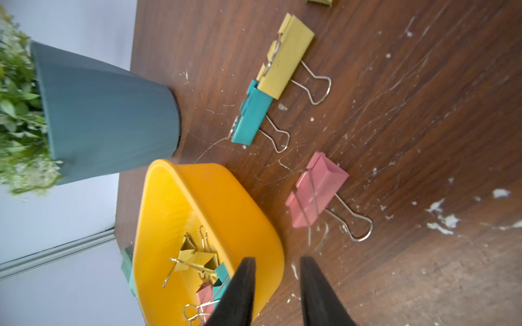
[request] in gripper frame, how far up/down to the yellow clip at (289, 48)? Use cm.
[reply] Up: 9.9 centimetres.
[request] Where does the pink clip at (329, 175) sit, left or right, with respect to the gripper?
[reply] Right.
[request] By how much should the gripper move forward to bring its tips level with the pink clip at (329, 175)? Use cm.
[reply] ~4.8 centimetres.
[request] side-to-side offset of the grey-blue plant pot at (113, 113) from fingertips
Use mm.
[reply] Left: 165 millimetres.
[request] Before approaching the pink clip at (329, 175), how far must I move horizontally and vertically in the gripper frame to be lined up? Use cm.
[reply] Right: 4.0 centimetres; up: 2.5 centimetres.
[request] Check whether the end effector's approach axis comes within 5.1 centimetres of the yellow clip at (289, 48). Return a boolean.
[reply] False
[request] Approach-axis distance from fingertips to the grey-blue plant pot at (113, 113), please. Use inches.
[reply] ~5.0 inches.
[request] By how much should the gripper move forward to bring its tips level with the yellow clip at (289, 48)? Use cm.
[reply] ~9.4 centimetres.
